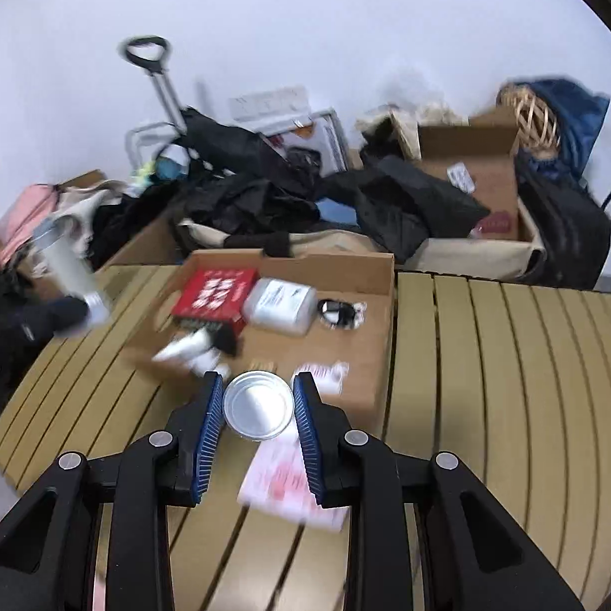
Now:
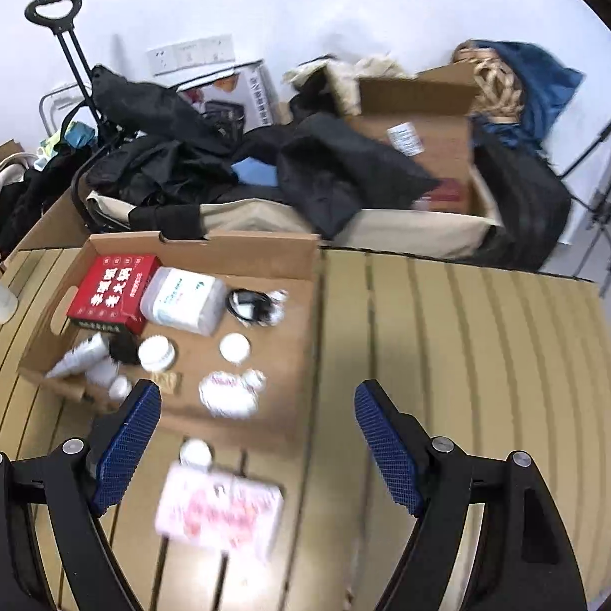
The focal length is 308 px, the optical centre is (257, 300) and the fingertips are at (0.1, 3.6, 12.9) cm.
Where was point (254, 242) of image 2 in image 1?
[342, 260]
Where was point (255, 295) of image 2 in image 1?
[341, 304]
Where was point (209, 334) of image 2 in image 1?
[302, 333]
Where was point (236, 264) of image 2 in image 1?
[325, 279]
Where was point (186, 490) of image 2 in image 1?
[275, 458]
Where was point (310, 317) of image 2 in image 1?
[387, 324]
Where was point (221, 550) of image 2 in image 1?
[300, 519]
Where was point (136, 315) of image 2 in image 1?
[238, 316]
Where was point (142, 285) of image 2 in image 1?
[244, 292]
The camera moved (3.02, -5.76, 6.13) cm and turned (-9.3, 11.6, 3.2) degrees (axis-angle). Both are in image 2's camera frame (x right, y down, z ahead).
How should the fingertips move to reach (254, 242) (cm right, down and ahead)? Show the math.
Same point in image 1: (342, 260)
Lens distortion: small
With the camera's turn undone = (342, 260) rotated by (9.3, -11.6, -3.2) degrees = (276, 207)
Parallax in y = 207 − 242 = -35 px
Pixels from centre = 207 − 300 = -93 px
Depth = (focal length × move down − pixels from centre × move ahead) / parallax = (308 × (-5.76) − (-93) × 6.13) / (-35) = (-1774.08 − (-570.09)) / (-35) = -1203.99 / (-35) = 34.4 cm
Right of the camera ≈ -0.4 cm
Down from the camera ≈ -6.6 cm
Offset = (right, down, depth) − fingertips = (-0.4, -6.6, 34.4) − (0.1, 3.6, 12.9) = (-0.5, -10.2, 21.5) cm
Between the fingers? no
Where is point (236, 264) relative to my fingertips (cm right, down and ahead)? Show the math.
Same point in image 1: (325, 279)
Lens distortion: small
With the camera's turn undone = (325, 279) rotated by (9.3, -11.6, -3.2) degrees = (260, 227)
Parallax in y = 227 − 264 = -37 px
Pixels from centre = 227 − 300 = -73 px
Depth = (focal length × move down − pixels from centre × move ahead) / parallax = (308 × (-5.76) − (-73) × 6.13) / (-37) = (-1774.08 − (-447.49)) / (-37) = -1326.59 / (-37) = 35.9 cm
Right of the camera = (x − centre x) × depth / focal length = (236 − 257) × 35.9 / 308 = -2.4 cm
Down from the camera = (y − centre y) × depth / focal length = (264 − 300) × 35.9 / 308 = -4.2 cm
Offset = (right, down, depth) − fingertips = (-2.4, -4.2, 35.9) − (0.1, 3.6, 12.9) = (-2.5, -7.8, 23.0) cm
Between the fingers? no
